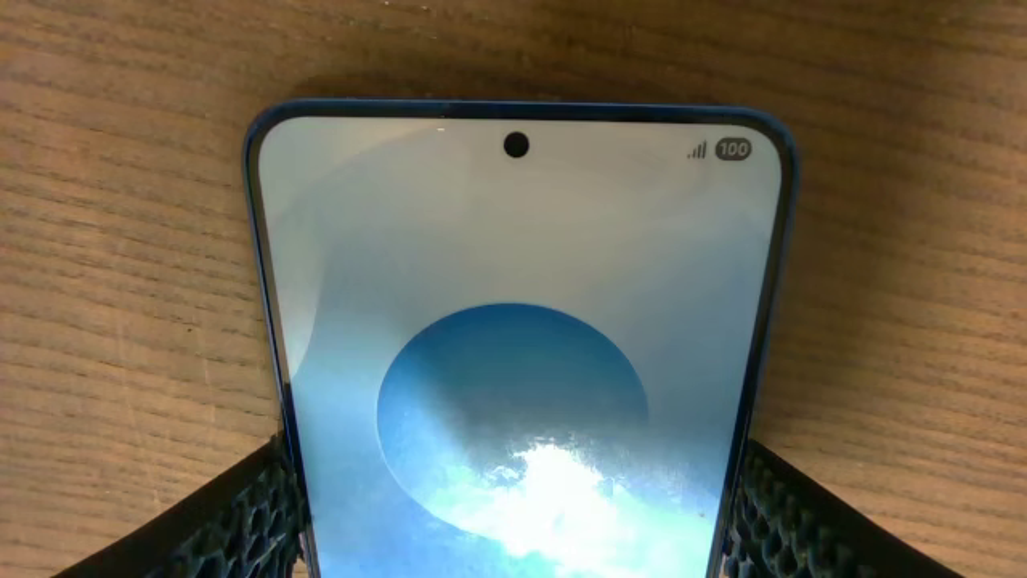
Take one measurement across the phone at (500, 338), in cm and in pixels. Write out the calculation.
Physical span: about 7.3 cm
Edges: (271, 338), (764, 338)
Span in pixels = 764 - 271 = 493 px
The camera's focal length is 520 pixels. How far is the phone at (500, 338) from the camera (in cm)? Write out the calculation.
Depth = focal length * physical span / span in pixels = 520 * 7.3 / 493 = 7.7 cm
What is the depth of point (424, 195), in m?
0.069
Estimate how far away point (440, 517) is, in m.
0.089
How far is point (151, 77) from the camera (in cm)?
7.2
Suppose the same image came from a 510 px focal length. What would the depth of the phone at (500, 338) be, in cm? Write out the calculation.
Depth = focal length * physical span / span in pixels = 510 * 7.3 / 493 = 7.6 cm
